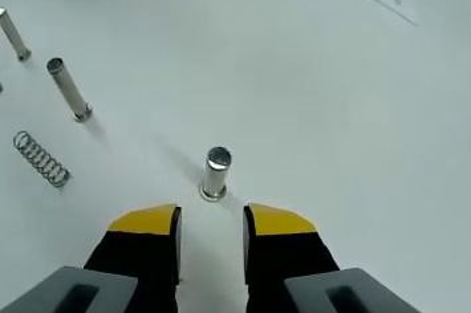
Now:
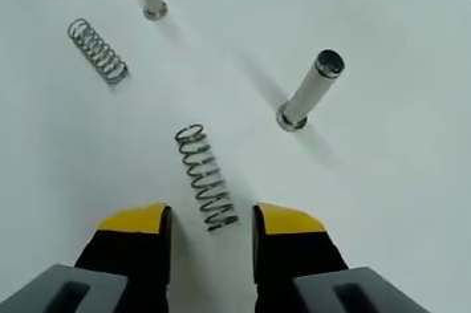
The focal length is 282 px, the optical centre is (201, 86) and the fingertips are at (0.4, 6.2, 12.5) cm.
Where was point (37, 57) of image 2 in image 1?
out of view
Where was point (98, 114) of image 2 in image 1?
[53, 213]
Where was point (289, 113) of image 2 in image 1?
[208, 189]
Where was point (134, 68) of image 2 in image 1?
[74, 170]
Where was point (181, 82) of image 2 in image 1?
[113, 177]
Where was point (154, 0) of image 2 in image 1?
[78, 106]
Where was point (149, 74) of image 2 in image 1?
[87, 174]
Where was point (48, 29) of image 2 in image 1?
out of view
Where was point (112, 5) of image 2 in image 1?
[44, 111]
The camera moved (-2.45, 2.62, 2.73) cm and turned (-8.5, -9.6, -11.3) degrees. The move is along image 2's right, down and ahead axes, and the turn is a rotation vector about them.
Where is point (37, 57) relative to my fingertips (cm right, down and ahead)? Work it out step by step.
Match in image 1: out of view, so can't triangulate
Depth by eye ≈ 17.2 cm
Right of the camera ≈ -11.4 cm
Down from the camera ≈ -2.0 cm
From the fingertips = (right, down, depth) − fingertips = (-11.4, -2.0, 17.2) − (0.4, 6.2, 12.5) = (-11.8, -8.2, 4.7) cm
Between the fingers? no
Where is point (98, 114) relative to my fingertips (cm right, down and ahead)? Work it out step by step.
Match in image 1: (53, 213)
Lens distortion: too large to triangulate
Depth by eye ≈ 15.1 cm
Right of the camera ≈ -5.8 cm
Down from the camera ≈ 1.6 cm
From the fingertips = (right, down, depth) − fingertips = (-5.8, 1.6, 15.1) − (0.4, 6.2, 12.5) = (-6.2, -4.6, 2.6) cm
Between the fingers? no
